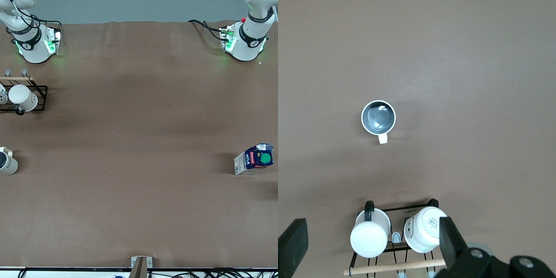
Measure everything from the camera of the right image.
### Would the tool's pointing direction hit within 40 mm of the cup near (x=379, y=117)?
No

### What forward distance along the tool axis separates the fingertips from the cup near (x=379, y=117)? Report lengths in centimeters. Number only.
43.7

